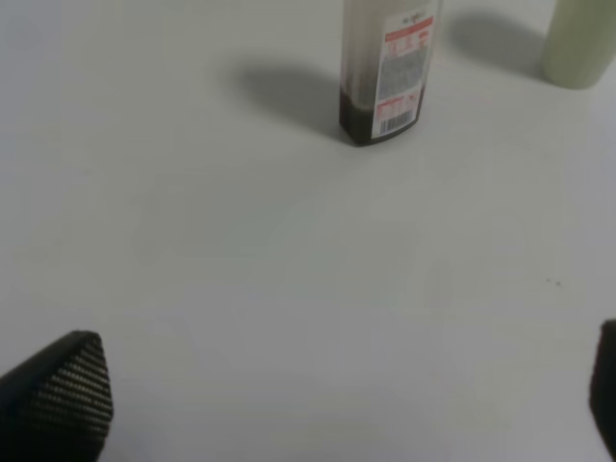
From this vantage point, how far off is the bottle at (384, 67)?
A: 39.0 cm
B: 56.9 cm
A: 39.0 cm
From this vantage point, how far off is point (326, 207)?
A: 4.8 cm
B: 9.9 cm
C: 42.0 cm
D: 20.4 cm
C: 42.0 cm
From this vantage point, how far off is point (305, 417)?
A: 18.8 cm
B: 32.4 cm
B: 32.4 cm
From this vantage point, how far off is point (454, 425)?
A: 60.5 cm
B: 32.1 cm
B: 32.1 cm
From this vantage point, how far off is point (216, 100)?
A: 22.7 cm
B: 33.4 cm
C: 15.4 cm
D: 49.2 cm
D: 49.2 cm
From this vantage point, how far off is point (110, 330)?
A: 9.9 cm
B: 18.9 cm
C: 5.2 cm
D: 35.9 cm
D: 35.9 cm
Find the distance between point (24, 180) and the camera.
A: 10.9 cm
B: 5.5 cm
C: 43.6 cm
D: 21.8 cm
C: 43.6 cm
